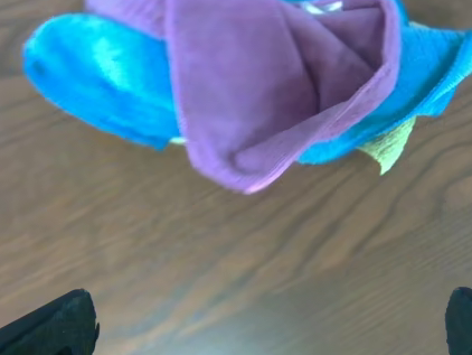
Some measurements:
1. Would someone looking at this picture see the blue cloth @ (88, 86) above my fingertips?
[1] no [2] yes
[2]
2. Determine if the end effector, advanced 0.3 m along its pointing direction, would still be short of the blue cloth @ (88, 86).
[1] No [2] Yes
[1]
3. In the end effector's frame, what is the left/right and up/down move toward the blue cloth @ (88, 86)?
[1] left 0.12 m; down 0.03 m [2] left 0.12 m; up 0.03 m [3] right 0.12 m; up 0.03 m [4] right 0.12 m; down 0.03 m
[2]
